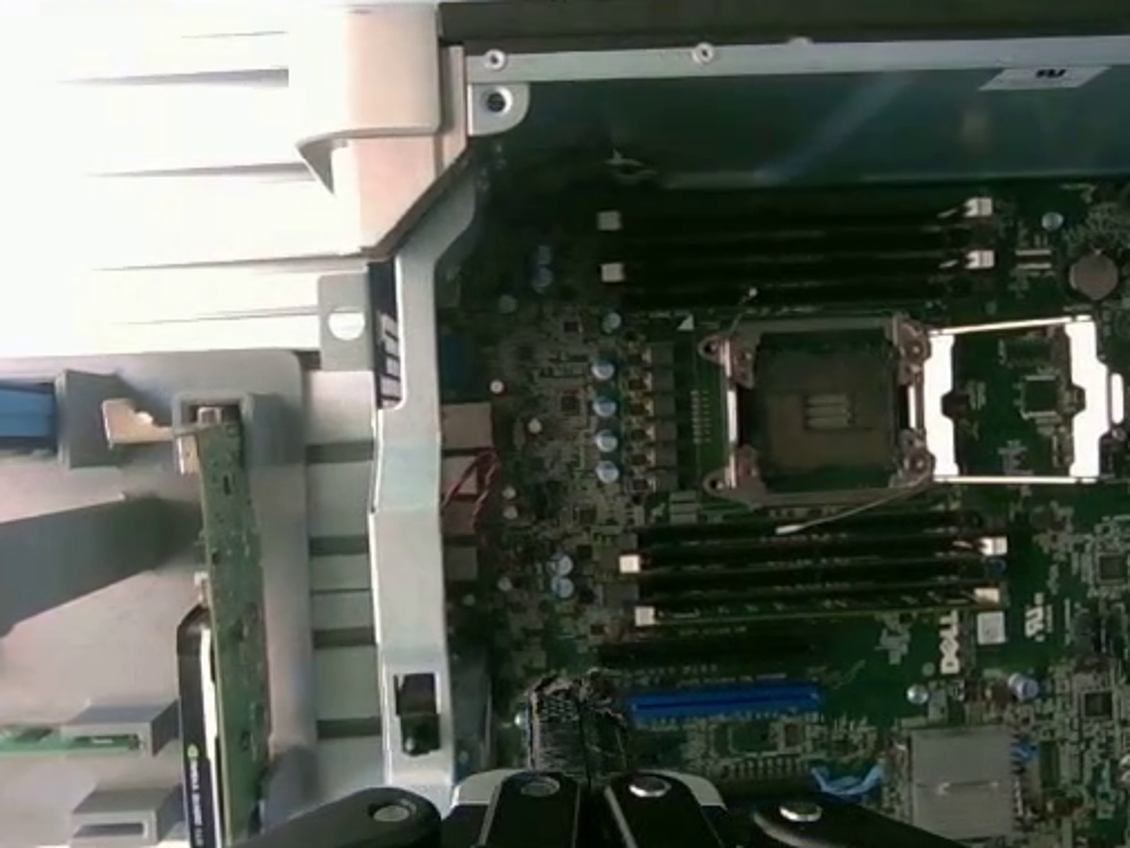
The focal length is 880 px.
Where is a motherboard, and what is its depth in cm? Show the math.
Location: (770, 585)
Edge pixels: (797, 780), (799, 194)
Size in pixels = sqrt((799 - 797)^2 + (780 - 194)^2) = 586 px
Actual size: about 24.3 cm
Depth = focal length * actual size / size in pixels = 880 * 24.3 / 586 = 36.5 cm
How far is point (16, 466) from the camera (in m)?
0.365
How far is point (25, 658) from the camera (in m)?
0.369
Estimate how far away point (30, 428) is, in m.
0.316
